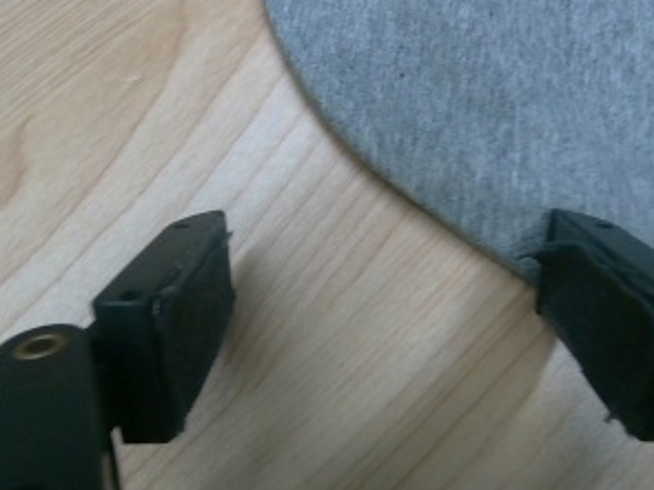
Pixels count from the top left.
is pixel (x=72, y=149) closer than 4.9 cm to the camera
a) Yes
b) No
b
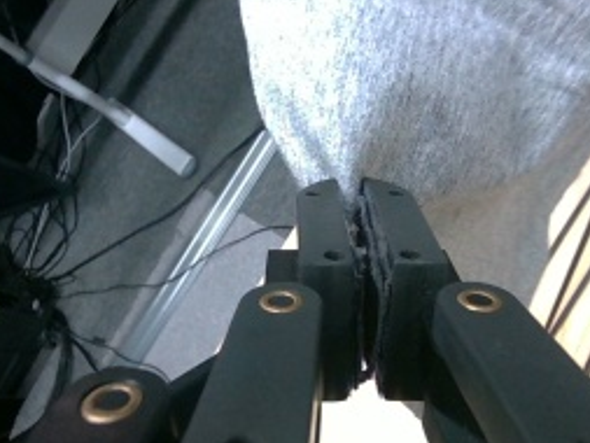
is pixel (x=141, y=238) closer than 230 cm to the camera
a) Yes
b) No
a
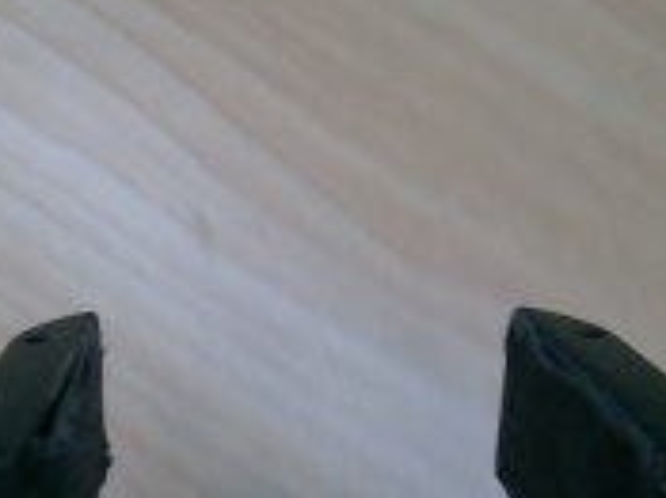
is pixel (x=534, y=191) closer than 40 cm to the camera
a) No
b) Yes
b
